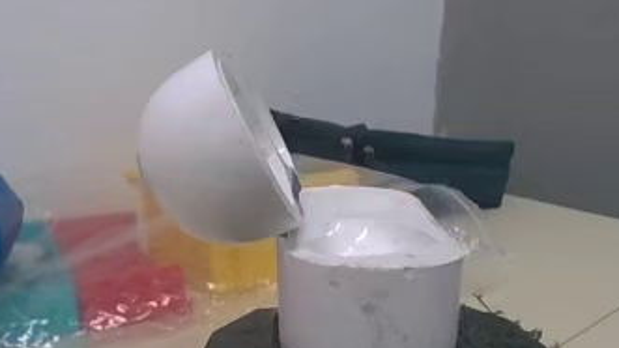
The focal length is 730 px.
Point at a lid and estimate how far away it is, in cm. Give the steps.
Pixel: (217, 169)
Opposite edges: (166, 79), (264, 237)
Size in the image = sqrt((264 - 166)^2 + (237 - 79)^2) = 186 px
Actual size ≈ 2.0 cm
Distance = focal length * actual size / size in the image = 730 * 2.0 / 186 = 7.8 cm
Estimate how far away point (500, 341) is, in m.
0.080
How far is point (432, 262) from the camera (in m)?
0.075
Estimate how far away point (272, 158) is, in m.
0.079
